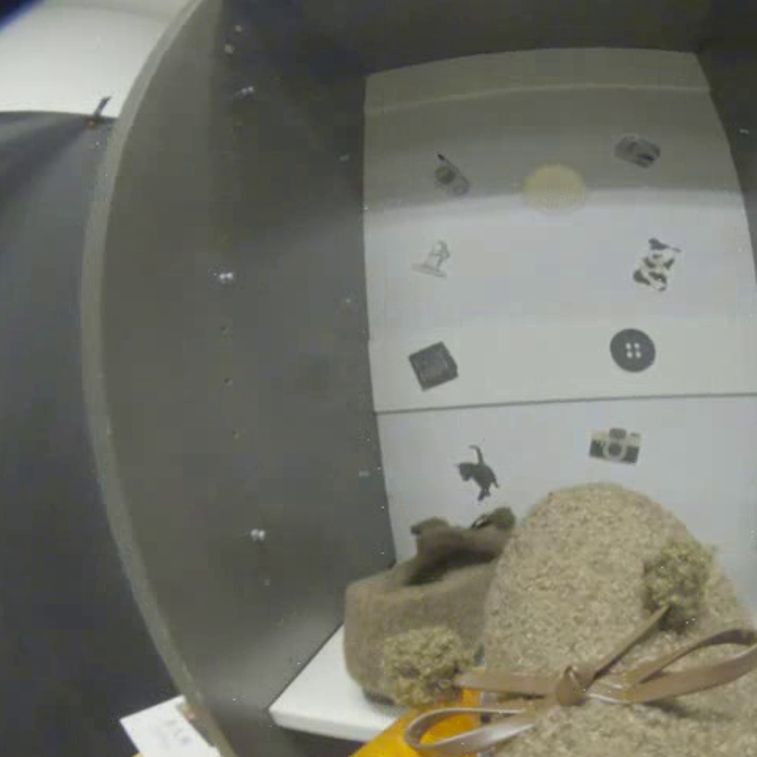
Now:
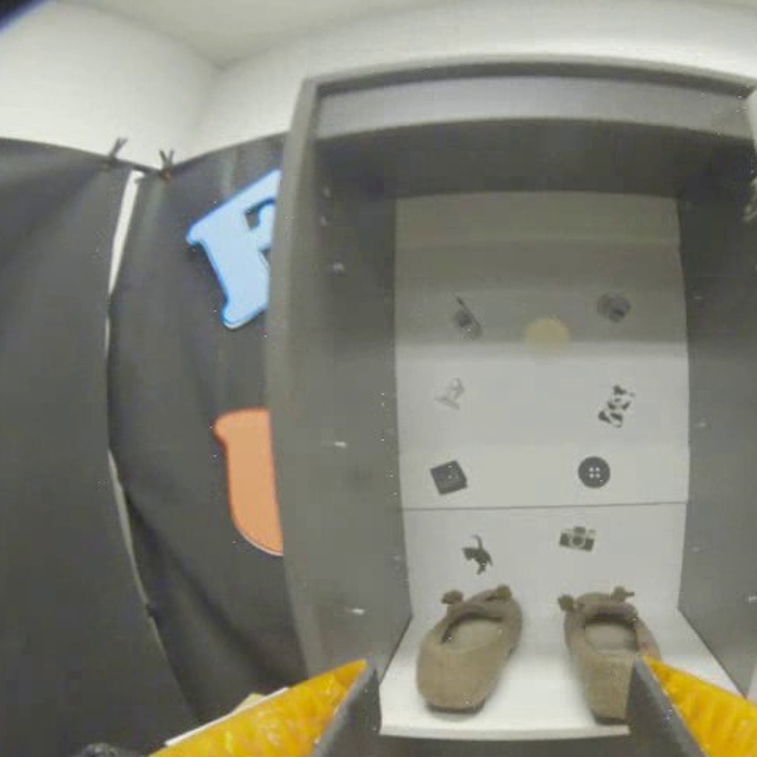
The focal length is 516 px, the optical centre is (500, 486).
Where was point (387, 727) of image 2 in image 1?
[303, 715]
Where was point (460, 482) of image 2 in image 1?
[448, 370]
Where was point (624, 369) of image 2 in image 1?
[660, 219]
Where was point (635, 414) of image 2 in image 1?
[681, 275]
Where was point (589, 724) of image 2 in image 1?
hidden
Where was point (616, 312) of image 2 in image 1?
[642, 157]
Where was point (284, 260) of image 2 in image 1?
[164, 71]
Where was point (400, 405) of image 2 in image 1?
[369, 280]
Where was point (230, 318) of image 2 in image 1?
hidden
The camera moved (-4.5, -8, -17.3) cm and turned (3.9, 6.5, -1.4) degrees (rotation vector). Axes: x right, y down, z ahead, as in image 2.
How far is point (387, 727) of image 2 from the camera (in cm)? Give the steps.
Match in image 1: (303, 715)
Lens distortion: too large to triangulate
Depth ≈ 40.1 cm
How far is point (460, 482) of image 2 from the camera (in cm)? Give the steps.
Match in image 1: (448, 370)
Lens distortion: too large to triangulate
Depth ≈ 61.4 cm
